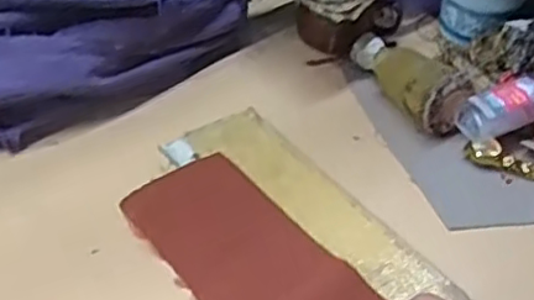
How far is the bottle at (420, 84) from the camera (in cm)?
66.0
